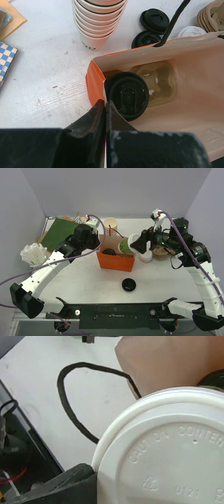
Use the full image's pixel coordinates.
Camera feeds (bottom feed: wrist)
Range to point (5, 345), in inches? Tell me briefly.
Point (5, 345) is at a depth of 34.7 in.

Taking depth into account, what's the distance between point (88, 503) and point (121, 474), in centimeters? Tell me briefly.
The 3D distance between point (88, 503) and point (121, 474) comes to 1.7 cm.

